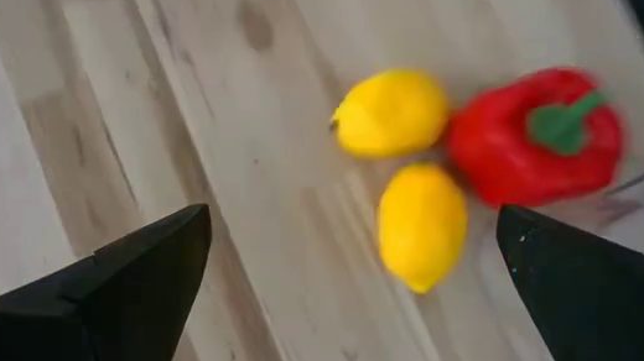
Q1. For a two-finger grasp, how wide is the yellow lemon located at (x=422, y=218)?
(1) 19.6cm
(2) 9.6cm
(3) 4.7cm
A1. (3)

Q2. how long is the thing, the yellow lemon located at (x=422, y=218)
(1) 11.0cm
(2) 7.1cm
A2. (2)

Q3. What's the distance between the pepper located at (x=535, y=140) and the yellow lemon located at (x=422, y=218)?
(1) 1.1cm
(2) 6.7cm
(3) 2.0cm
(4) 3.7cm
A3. (2)

